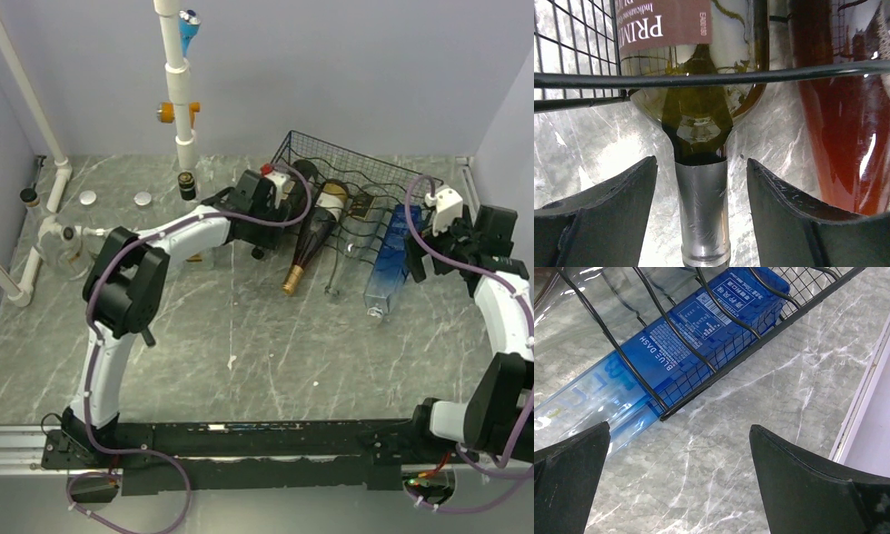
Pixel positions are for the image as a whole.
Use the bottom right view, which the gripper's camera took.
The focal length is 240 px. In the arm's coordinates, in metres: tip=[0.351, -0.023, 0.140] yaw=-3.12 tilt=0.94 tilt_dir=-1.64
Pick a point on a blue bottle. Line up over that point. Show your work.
Blue bottle: at (669, 361)
Where the gripper would land: (668, 423)
Offset right in the image ≈ -0.003 m
Offset up in the image ≈ 0.054 m
Image right, in the arm's axes = (cos(yaw), sin(yaw)) = (cos(-3.12), sin(-3.12)) = (-1.000, -0.022)
Image up, in the arm's axes = (-sin(yaw), cos(yaw)) = (0.022, -1.000)
Move = offset right * image right + offset up * image up = -0.003 * (-1.000, -0.022) + 0.054 * (0.022, -1.000) = (0.004, -0.054) m
New position = tip + move = (0.351, -0.023) + (0.004, -0.054) = (0.355, -0.077) m
Distance to move = sqrt(0.004^2 + (-0.054)^2) = 0.054 m
Lined up before moving (within 0.02 m)? 0.054 >= 0.02, so no
